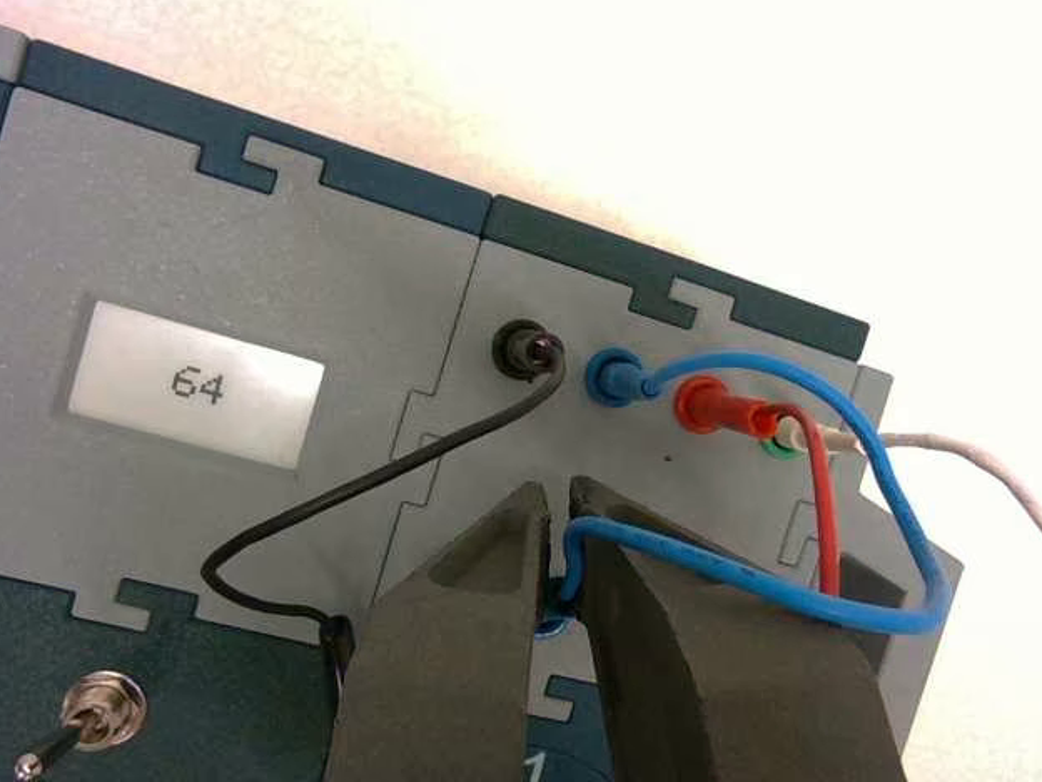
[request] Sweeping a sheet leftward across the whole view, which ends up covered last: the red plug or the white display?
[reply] the white display
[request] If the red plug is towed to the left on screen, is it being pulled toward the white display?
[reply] yes
